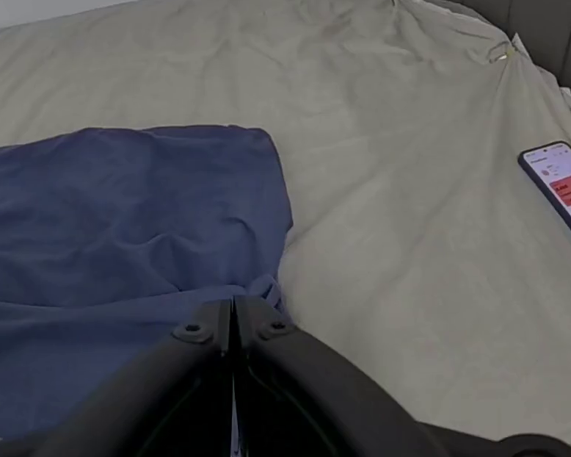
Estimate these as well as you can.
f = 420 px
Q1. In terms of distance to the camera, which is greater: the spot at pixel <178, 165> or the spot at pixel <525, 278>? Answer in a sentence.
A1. Out of the spot at pixel <178, 165> and the spot at pixel <525, 278>, the one further from the camera is the spot at pixel <178, 165>.

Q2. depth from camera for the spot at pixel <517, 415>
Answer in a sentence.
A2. The camera is separated from the spot at pixel <517, 415> by 10.2 inches.

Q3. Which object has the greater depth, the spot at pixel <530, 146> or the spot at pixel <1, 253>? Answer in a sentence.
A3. Checking the spot at pixel <530, 146> against the spot at pixel <1, 253>, the farther from the camera turns out to be the spot at pixel <530, 146>.

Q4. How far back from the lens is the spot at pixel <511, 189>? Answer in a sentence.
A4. The z-distance from the camera to the spot at pixel <511, 189> is 15.7 inches.

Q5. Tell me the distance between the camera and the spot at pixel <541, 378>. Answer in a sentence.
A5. By my estimate, the spot at pixel <541, 378> is 10.8 inches from the camera.

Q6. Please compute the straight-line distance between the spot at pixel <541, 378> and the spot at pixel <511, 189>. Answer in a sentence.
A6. Measured in 3D, the distance from the spot at pixel <541, 378> to the spot at pixel <511, 189> is 8.0 inches.

